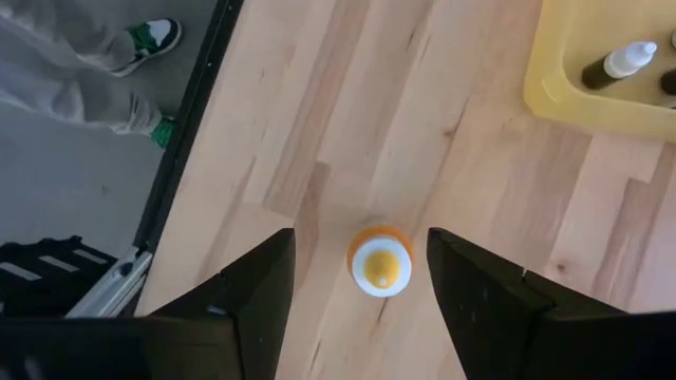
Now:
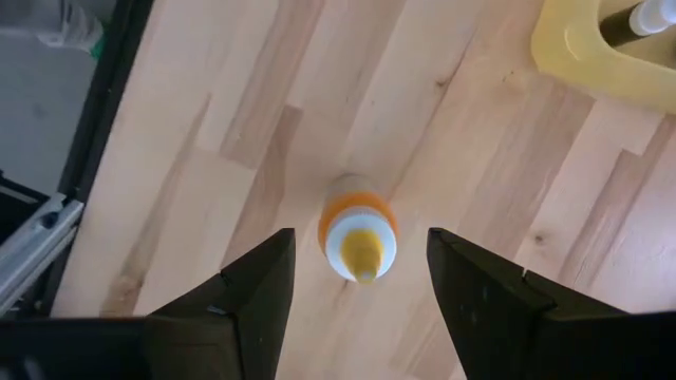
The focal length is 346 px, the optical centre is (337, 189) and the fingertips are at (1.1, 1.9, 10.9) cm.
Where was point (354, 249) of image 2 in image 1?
[373, 266]
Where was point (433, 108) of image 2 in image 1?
[443, 154]
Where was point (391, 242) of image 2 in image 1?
[406, 264]
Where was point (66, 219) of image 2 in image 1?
[138, 268]
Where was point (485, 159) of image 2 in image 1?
[496, 196]
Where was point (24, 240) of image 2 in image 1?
[106, 286]
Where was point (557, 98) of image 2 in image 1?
[555, 138]
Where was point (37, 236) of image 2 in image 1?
[116, 283]
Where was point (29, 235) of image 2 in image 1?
[109, 282]
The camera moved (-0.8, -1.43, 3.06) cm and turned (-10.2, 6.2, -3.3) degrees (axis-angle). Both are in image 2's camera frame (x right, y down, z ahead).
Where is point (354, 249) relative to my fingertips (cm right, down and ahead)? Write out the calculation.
Same point in image 1: (373, 266)
Lens distortion: small
With the camera's turn undone = (373, 266) rotated by (10.2, -6.2, 3.3) degrees = (332, 204)
Disparity in y = 204 − 249 = -45 px
Pixels from centre = 204 − 189 = 15 px
Depth = (focal length × move down − pixels from centre × move ahead) / disparity = (346 × (-1.43) − 15 × 3.06) / (-45) = (-494.78 − 45.9) / (-45) = -540.68 / (-45) = 12.0 cm
Right of the camera = (x − centre x) × depth / focal length = (354 − 337) × 12.0 / 346 = 0.6 cm
Down from the camera = (y − centre y) × depth / focal length = (249 − 189) × 12.0 / 346 = 2.1 cm
Offset = (right, down, depth) − fingertips = (0.6, 2.1, 12.0) − (1.1, 1.9, 10.9) = (-0.5, 0.2, 1.1) cm
Would closing now pinch that exact spot? maybe
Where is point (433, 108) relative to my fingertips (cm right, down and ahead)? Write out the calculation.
Same point in image 1: (443, 154)
Lens distortion: small
With the camera's turn undone = (443, 154) rotated by (10.2, -6.2, 3.3) degrees = (410, 97)
Disparity in x = 410 − 433 = -23 px
Pixels from centre = 410 − 337 = 73 px
Depth = (focal length × move right − pixels from centre × move ahead) / disparity = (346 × (-0.8) − 73 × 3.06) / (-23) = (-276.8 − 223.38) / (-23) = -500.18 / (-23) = 21.7 cm
Right of the camera = (x − centre x) × depth / focal length = (433 − 337) × 21.7 / 346 = 6.0 cm
Down from the camera = (y − centre y) × depth / focal length = (108 − 189) × 21.7 / 346 = -5.1 cm
Offset = (right, down, depth) − fingertips = (6.0, -5.1, 21.7) − (1.1, 1.9, 10.9) = (4.9, -7.0, 10.8) cm
Would closing now pinch that exact spot? no
